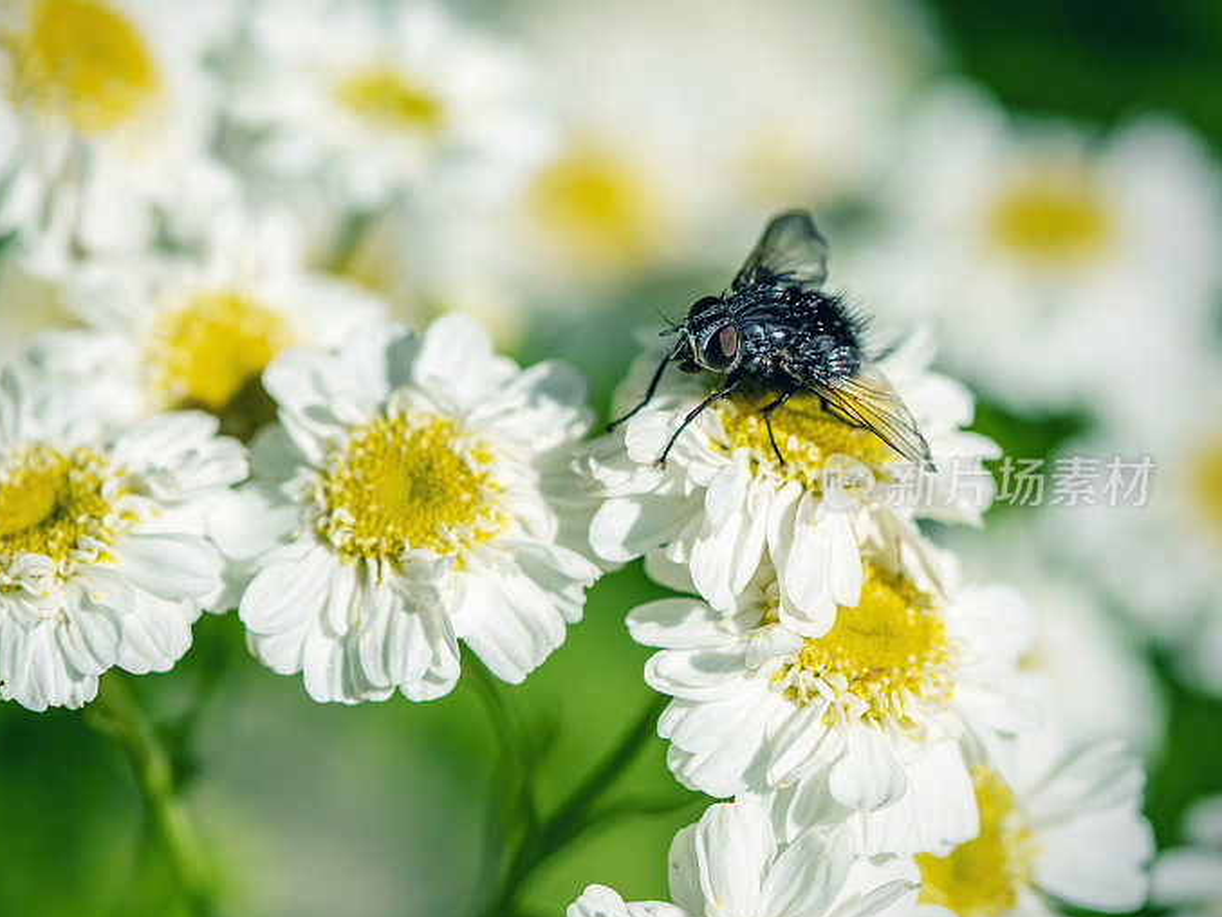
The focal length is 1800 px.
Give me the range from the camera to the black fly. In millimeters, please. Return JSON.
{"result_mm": 82}

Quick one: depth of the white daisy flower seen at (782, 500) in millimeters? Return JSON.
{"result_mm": 78}

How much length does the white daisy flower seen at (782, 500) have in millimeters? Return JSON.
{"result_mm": 17}

